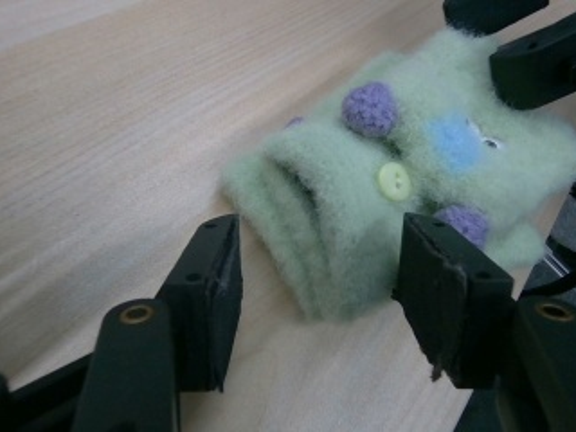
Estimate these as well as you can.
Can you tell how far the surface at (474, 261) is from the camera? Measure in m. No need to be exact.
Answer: It's roughly 0.07m from the lens.
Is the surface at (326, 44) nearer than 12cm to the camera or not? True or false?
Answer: False
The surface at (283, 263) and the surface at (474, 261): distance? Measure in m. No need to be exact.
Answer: The distance is about 0.07m.
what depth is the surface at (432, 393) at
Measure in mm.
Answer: The camera is 132mm from the surface at (432, 393).
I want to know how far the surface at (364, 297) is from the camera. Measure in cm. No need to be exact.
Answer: Maybe 10cm.
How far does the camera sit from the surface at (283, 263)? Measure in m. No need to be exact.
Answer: Its depth is about 0.12m.
